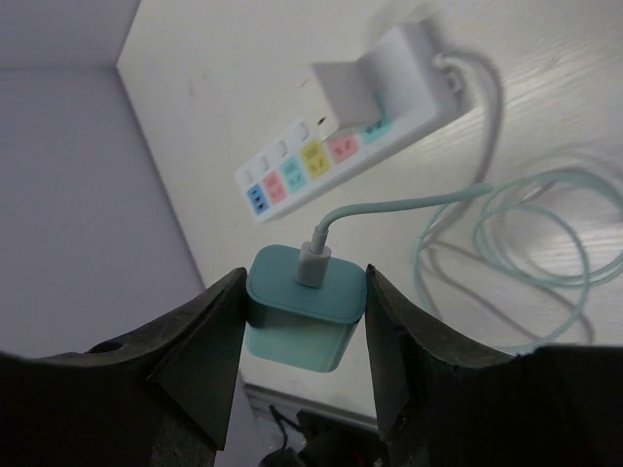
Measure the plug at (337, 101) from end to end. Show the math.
Real size ≈ 5.4 cm
Endpoints: (322, 63), (349, 130)
Apparent size = √((349 - 322)² + (130 - 63)²) = 72 px
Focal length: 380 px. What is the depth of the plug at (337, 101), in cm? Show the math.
Distance from the camera = focal length × real size / apparent size = 380 × 5.4 / 72 = 28.5 cm
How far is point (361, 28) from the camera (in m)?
0.335
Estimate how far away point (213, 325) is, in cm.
9.9
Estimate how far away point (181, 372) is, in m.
0.077
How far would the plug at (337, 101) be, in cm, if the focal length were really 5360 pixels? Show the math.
Distance from the camera = focal length × real size / apparent size = 5360 × 5.4 / 72 = 402.0 cm
